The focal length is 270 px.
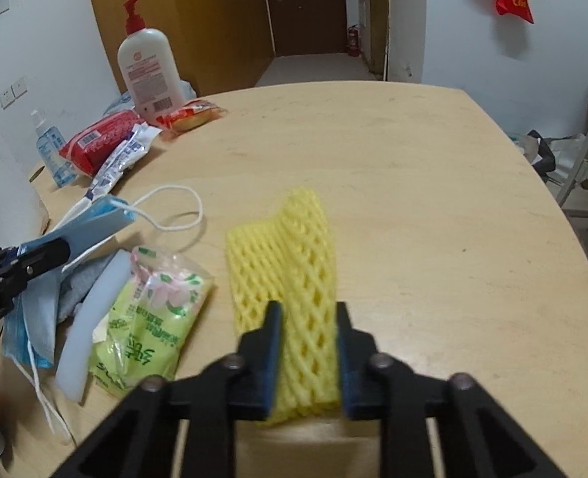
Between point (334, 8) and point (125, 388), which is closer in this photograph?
point (125, 388)

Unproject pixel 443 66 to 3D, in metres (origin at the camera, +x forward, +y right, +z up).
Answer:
(1.040, 0.765, 0.898)

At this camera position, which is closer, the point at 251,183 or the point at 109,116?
the point at 251,183

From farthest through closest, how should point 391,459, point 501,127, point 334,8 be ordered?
point 334,8 > point 501,127 > point 391,459

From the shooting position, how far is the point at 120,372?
10.0cm

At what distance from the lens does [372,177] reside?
7.89 inches

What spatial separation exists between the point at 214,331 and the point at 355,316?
76mm

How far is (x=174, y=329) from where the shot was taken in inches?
4.81

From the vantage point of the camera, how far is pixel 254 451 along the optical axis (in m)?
0.10

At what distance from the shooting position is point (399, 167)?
205 mm

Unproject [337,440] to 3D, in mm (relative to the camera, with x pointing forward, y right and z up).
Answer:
(96, 18, -90)

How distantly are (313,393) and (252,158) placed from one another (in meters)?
0.20

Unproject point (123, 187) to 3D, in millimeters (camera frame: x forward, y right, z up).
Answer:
(246, -184, 55)

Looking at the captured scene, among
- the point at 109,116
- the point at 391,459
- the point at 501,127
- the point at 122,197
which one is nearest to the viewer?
the point at 391,459

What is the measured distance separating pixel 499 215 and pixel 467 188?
0.04 meters

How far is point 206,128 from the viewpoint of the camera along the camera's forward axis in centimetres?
29.7

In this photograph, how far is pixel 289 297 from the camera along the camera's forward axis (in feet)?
0.38

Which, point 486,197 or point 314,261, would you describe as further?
point 486,197

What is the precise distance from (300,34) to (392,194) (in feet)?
13.08

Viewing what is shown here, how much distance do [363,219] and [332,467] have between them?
14.7 centimetres

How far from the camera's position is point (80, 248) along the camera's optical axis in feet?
0.50

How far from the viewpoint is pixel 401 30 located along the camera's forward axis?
4.141 ft

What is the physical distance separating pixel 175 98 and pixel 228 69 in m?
1.91
